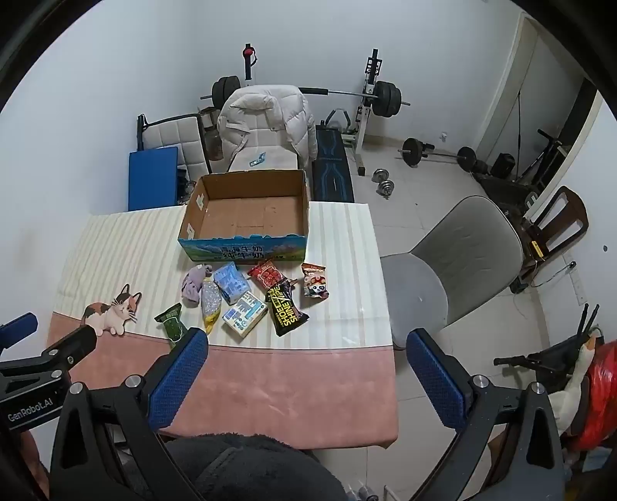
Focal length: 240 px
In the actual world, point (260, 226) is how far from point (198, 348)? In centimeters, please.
59.8 cm
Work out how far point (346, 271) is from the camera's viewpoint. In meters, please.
0.622 m
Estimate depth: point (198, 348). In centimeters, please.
10.6 cm
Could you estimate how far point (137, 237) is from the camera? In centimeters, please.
65.1 cm
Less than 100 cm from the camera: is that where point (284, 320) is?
yes
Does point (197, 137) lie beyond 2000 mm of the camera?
no
